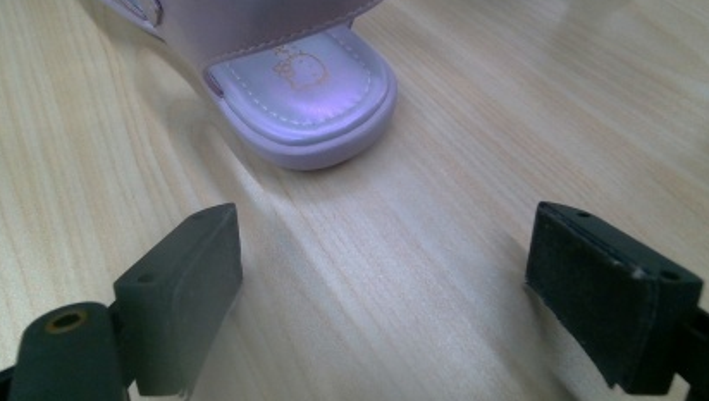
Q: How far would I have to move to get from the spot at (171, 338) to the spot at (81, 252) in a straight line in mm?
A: 69 millimetres
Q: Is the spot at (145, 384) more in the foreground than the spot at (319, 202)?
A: Yes
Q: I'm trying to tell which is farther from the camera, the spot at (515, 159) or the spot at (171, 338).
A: The spot at (515, 159)
